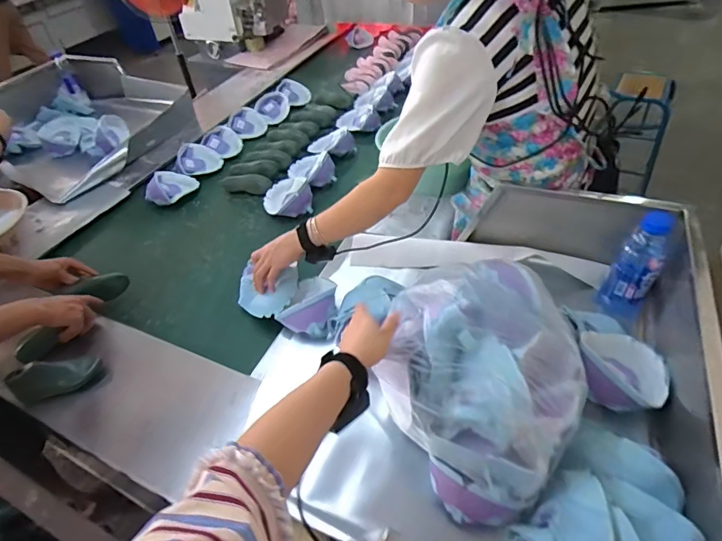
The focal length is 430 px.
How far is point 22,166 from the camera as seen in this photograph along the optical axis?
1.454 m

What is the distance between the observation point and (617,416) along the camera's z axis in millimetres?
738

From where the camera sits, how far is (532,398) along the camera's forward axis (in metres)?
0.567

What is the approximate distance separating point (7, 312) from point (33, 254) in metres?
0.587

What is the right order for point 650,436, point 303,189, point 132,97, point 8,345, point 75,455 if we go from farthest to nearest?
point 132,97
point 75,455
point 303,189
point 8,345
point 650,436

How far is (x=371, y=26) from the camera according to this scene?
2.465m

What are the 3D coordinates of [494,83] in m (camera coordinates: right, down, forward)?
(0.231, -0.328, 0.779)

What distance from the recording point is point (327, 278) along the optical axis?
1029mm

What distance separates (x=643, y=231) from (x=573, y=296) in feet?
0.714

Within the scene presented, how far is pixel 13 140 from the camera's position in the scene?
61.72 inches

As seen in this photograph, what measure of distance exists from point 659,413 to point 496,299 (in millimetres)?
314

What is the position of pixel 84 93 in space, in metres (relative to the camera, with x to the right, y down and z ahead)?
(-1.261, -0.805, 1.866)

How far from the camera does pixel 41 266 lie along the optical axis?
0.976 m

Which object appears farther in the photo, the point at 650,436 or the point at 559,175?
the point at 559,175

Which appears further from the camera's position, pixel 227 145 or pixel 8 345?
pixel 227 145

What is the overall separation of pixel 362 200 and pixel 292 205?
1.324 feet

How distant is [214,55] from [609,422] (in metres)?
2.466

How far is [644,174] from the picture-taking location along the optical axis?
2363 mm

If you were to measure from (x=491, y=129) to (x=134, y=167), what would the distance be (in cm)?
122.9

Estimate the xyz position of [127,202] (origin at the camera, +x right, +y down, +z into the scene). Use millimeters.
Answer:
(-778, -227, 1376)

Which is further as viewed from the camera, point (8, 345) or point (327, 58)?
point (327, 58)

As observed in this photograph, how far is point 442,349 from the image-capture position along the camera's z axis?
1.945 ft

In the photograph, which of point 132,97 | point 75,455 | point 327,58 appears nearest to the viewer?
point 75,455
